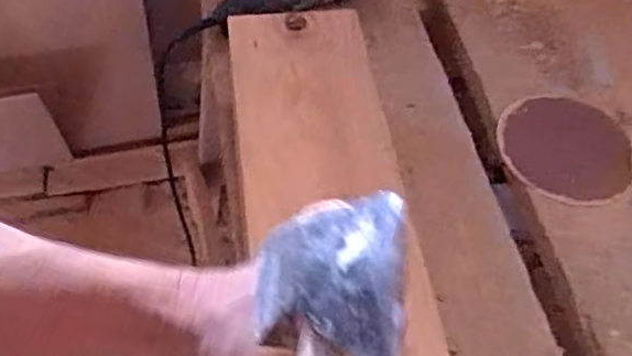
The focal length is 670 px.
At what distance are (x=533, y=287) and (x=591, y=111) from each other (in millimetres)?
295

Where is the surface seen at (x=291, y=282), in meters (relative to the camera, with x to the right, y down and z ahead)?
(-0.009, 0.034, 0.226)

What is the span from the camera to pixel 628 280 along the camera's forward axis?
2.545 feet

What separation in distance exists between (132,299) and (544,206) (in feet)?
2.03

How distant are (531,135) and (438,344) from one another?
423mm

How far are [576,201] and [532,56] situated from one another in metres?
0.26

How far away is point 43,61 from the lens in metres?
1.47

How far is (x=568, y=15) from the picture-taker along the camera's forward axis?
103.9cm

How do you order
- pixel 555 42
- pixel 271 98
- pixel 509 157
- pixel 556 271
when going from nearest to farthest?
pixel 271 98
pixel 556 271
pixel 509 157
pixel 555 42

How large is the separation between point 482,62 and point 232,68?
0.42 m

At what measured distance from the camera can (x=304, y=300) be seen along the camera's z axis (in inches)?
8.67

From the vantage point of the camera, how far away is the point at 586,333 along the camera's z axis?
74.5 cm

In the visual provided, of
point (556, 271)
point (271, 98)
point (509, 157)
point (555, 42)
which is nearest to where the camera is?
point (271, 98)

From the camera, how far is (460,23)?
3.418ft

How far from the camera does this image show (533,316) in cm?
75.9

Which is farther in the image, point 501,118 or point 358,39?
point 501,118

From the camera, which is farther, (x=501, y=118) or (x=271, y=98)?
(x=501, y=118)

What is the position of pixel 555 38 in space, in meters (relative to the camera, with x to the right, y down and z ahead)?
(0.355, -0.211, 1.014)

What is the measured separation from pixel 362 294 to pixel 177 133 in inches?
56.42

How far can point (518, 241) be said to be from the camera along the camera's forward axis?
0.81 metres

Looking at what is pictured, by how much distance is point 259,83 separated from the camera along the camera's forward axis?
71.5cm

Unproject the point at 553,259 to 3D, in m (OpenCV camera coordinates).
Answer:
(0.266, 0.089, 0.792)
